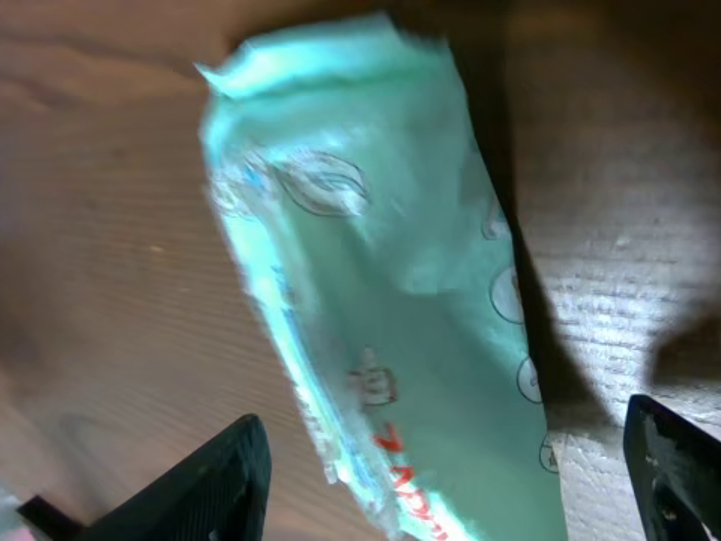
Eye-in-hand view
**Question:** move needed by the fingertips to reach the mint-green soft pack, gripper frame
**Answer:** 0.013 meters to the left, 0.044 meters up, 0.013 meters forward

